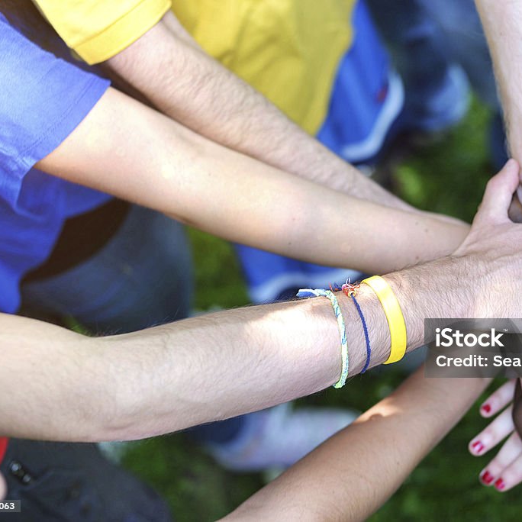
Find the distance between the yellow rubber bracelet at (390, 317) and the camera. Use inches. 31.8
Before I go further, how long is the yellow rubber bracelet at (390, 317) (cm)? 6.5
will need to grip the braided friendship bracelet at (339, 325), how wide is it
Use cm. 0.6
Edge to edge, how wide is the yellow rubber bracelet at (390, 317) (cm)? 1.2
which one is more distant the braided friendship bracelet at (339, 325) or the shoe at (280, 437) shoe
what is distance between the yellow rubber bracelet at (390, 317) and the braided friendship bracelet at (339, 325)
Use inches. 1.8
